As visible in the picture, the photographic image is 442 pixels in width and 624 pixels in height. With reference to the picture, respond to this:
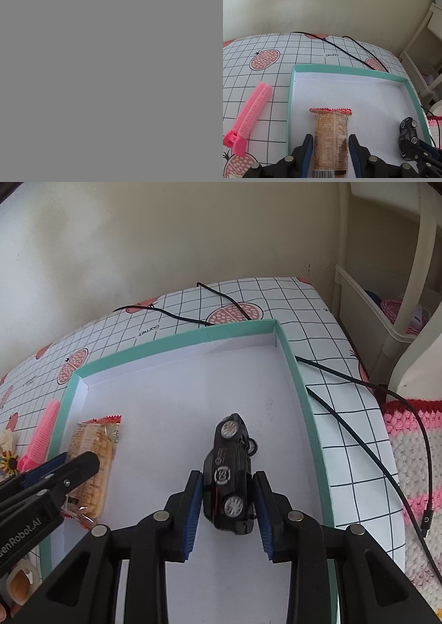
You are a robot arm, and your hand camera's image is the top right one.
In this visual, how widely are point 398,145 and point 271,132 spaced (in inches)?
7.63

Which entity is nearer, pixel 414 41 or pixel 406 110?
pixel 406 110

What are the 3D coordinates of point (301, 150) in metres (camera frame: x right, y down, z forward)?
(-0.025, 0.048, 0.079)

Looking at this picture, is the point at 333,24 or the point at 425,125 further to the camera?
the point at 333,24

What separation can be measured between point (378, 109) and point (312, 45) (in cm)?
20.3

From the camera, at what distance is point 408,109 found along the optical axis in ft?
0.661

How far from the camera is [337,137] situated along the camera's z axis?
0.376 feet

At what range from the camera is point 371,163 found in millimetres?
64

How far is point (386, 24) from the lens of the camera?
33.6cm

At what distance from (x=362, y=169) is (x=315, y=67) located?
0.149 m

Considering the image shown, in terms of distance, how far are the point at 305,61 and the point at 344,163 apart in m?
0.190

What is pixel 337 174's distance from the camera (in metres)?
0.088

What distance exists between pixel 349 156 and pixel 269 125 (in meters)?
0.114

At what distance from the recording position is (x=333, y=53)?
0.842 ft

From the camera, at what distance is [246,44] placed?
0.226m

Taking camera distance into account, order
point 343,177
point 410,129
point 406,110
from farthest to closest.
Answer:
point 406,110, point 410,129, point 343,177

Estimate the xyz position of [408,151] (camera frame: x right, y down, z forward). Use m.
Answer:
(0.114, 0.086, 0.122)

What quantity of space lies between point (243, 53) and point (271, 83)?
0.147 metres

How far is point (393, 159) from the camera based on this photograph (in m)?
0.132

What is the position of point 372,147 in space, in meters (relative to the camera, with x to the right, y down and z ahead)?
(0.057, 0.080, 0.139)

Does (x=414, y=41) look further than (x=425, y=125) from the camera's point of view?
Yes

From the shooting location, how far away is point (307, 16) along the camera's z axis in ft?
1.023

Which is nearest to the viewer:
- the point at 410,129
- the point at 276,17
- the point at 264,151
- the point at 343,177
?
the point at 343,177
